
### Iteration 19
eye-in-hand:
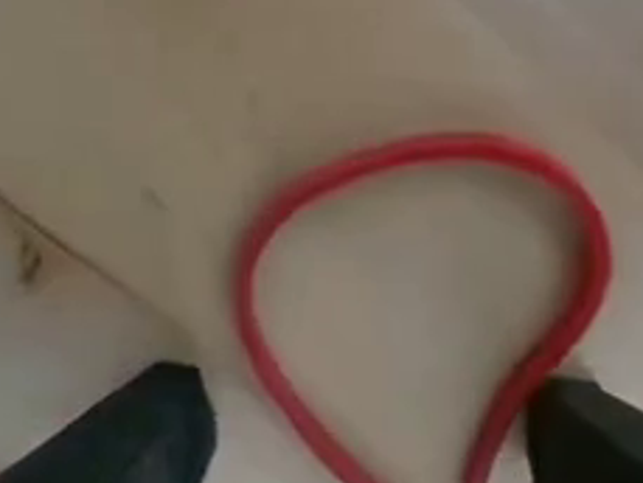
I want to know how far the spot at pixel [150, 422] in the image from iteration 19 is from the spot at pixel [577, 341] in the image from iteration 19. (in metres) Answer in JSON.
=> {"value_m": 0.046}

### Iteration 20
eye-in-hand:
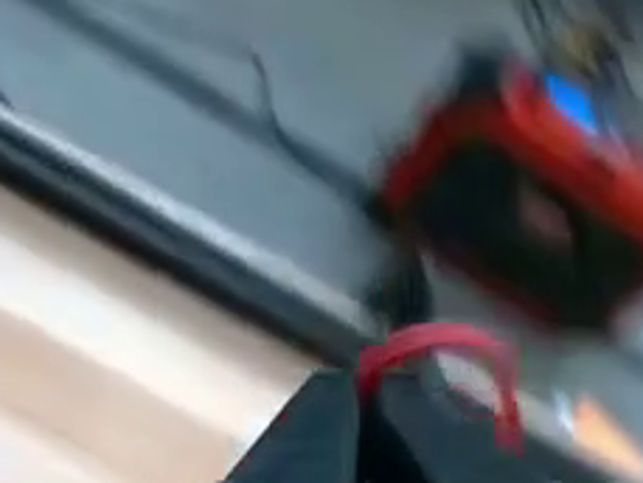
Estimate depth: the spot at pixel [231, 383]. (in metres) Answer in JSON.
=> {"value_m": 0.389}
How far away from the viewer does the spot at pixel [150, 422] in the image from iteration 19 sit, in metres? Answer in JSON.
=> {"value_m": 0.088}

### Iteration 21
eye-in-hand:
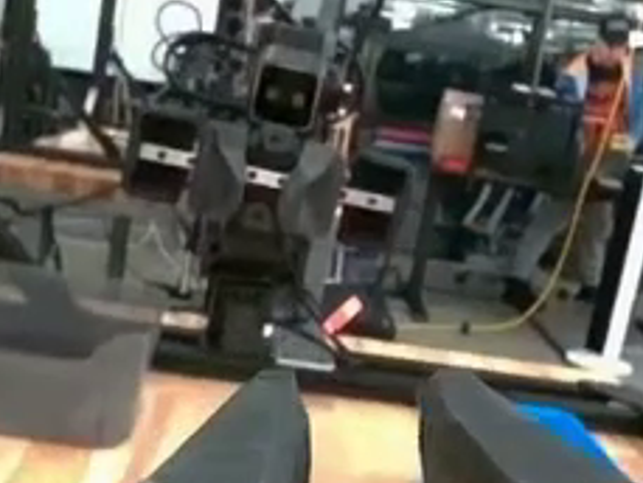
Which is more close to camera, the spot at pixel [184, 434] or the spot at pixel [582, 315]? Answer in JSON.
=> {"value": "spot at pixel [184, 434]"}
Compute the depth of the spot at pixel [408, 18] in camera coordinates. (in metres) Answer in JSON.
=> {"value_m": 3.900}
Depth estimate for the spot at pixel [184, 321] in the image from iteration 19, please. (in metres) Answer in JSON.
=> {"value_m": 0.095}
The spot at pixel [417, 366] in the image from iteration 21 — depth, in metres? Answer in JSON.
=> {"value_m": 0.841}
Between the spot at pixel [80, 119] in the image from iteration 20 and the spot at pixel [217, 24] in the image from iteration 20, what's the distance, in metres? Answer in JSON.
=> {"value_m": 0.451}
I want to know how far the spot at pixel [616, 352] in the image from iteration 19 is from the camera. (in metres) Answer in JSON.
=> {"value_m": 0.100}
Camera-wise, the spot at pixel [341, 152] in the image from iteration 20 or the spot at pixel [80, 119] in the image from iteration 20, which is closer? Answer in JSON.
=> {"value": "spot at pixel [80, 119] in the image from iteration 20"}
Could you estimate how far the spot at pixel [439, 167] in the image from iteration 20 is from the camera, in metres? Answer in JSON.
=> {"value_m": 1.595}
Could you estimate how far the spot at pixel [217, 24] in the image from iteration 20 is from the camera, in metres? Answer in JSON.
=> {"value_m": 1.914}
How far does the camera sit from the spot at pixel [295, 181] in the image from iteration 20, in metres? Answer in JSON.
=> {"value_m": 1.736}
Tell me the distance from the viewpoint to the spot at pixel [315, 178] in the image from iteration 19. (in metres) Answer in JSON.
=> {"value_m": 0.089}
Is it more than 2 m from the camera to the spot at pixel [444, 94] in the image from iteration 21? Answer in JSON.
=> {"value": true}
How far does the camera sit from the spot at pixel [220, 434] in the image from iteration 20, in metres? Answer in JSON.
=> {"value_m": 0.372}
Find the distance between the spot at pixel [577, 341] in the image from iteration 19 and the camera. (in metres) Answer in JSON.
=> {"value_m": 0.099}
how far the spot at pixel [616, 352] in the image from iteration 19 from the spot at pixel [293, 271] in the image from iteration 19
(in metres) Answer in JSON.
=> {"value_m": 0.037}
